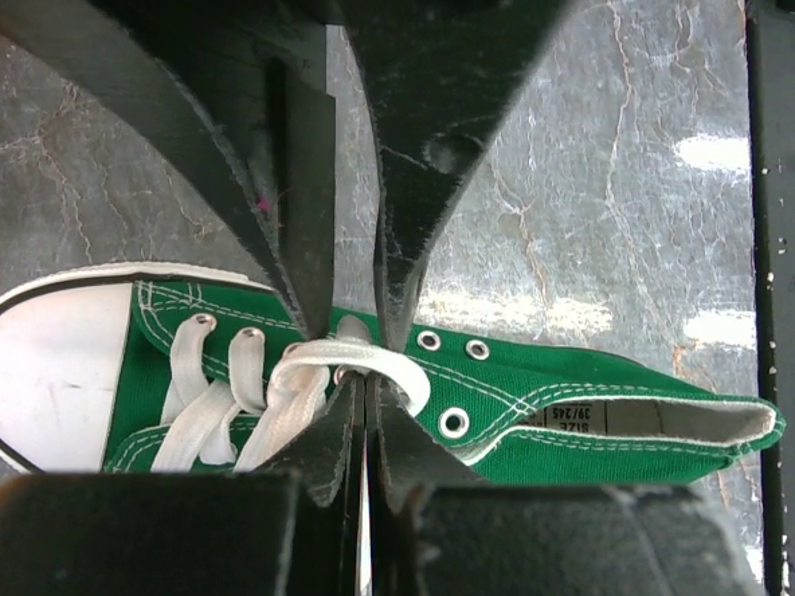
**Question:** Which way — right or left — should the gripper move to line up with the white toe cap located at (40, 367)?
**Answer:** left

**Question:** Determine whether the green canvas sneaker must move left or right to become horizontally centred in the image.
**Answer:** right

